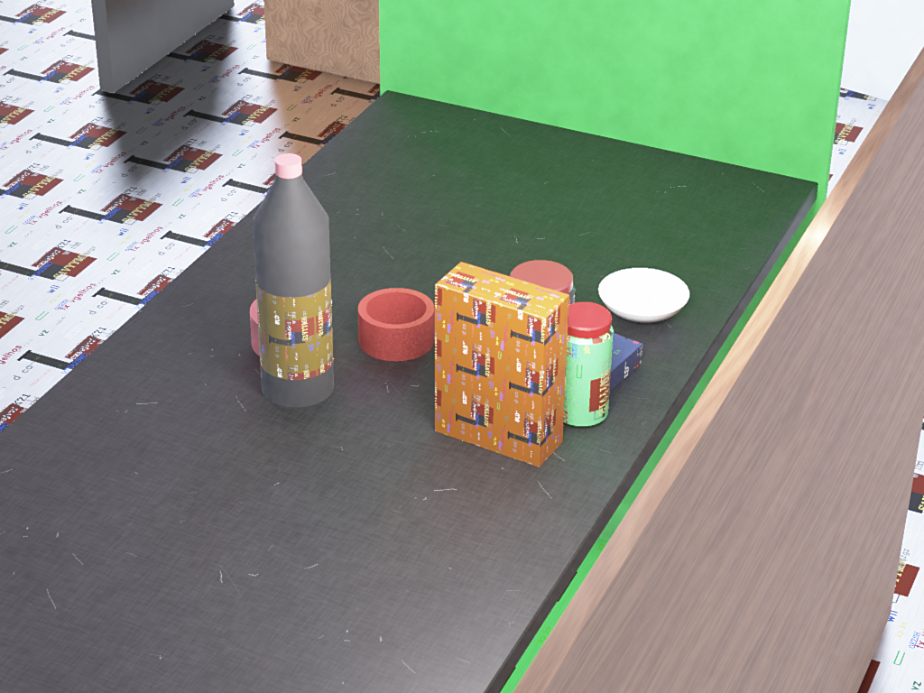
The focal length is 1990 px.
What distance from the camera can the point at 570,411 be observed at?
7.674 ft

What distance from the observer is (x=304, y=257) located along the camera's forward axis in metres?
2.27

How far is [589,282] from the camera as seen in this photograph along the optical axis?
262.9 cm

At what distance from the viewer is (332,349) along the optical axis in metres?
2.39

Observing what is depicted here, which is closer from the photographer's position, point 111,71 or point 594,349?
point 594,349

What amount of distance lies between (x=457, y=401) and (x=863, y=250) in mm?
492

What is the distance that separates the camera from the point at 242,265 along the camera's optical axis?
265.7 cm

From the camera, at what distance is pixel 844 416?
2340mm

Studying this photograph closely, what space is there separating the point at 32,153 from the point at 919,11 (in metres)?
2.08

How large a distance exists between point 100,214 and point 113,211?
0.03 metres

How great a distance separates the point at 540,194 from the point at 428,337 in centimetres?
43.6

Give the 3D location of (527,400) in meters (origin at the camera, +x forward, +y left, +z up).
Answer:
(2.246, -0.074, -0.061)

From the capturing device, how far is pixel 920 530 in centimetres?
341.4

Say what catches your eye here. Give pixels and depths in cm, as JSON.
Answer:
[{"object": "box", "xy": [500, 363], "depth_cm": 224.0}, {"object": "bottle", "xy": [293, 291], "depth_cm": 229.4}]

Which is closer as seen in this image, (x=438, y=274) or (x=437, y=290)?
(x=437, y=290)

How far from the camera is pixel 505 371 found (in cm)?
224.2

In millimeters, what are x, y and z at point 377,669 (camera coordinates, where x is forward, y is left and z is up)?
(2001, 85, -325)

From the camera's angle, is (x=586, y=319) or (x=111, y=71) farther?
(x=111, y=71)
